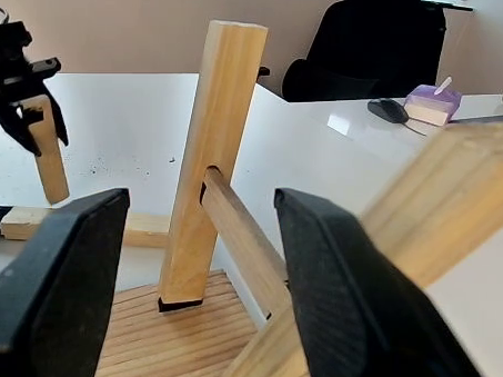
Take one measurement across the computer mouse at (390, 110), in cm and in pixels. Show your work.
Actual size ~ 9.6 cm
Edges: (369, 100), (407, 119)
Apparent size = sqrt((407 - 369)**2 + (119 - 100)**2) = 42 px
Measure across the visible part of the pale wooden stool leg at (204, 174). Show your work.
Actual size ~ 21.4 cm
Edges: (174, 307), (239, 23)
Apparent size = sqrt((239 - 174)**2 + (307 - 23)**2) = 291 px
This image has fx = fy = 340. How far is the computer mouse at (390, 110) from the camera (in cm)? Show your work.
Distance = focal length * actual size / apparent size = 340 * 9.6 / 42 = 77.7 cm
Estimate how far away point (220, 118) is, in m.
0.225
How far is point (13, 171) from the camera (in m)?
0.448
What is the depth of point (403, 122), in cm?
77.8
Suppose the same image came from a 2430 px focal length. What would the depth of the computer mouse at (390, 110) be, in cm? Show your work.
Distance = focal length * actual size / apparent size = 2430 * 9.6 / 42 = 555.4 cm
